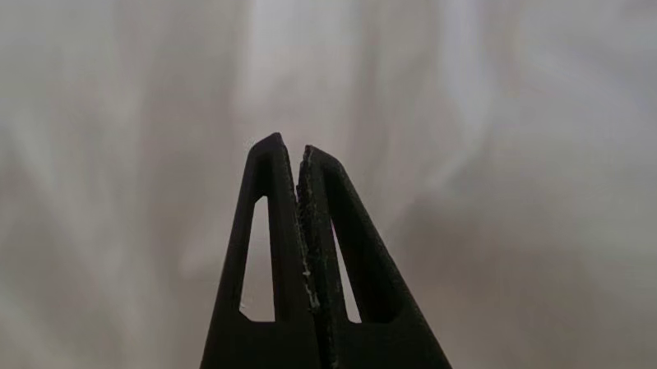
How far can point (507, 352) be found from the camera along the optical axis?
19.6 cm

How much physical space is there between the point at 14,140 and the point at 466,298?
0.157 metres

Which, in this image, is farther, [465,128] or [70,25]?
[465,128]

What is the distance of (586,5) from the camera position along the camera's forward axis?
0.180 metres

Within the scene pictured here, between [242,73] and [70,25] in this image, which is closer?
[70,25]

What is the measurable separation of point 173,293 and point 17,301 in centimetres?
4.9

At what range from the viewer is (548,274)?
0.641 feet

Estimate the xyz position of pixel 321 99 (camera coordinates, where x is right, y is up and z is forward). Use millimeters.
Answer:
(-3, 28, 181)

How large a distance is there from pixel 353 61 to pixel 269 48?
0.028 meters

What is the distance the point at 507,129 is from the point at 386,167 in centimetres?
4.1

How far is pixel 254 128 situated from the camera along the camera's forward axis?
7.12 inches

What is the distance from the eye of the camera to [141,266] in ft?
0.550

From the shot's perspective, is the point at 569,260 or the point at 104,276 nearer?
the point at 104,276

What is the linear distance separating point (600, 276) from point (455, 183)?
0.197ft

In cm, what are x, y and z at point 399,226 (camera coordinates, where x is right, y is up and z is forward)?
(2.3, -1.4, 18.5)

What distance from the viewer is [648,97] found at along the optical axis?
188 mm

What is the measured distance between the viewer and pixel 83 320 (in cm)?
16.8

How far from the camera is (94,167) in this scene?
0.510ft

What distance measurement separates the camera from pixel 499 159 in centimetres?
18.7

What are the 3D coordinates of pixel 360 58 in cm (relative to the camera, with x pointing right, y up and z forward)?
(1.0, 4.1, 17.9)

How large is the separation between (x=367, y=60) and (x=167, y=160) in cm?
7.3
